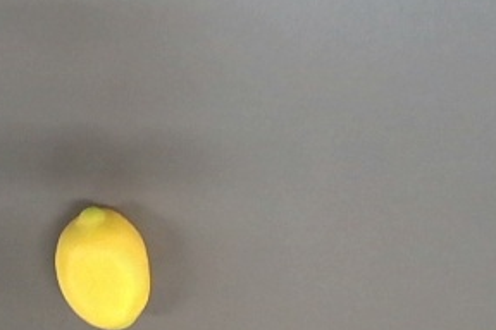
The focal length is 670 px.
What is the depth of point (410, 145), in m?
0.47
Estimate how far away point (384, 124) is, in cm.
46.8
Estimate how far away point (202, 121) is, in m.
0.47
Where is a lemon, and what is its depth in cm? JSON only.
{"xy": [104, 267], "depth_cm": 44.4}
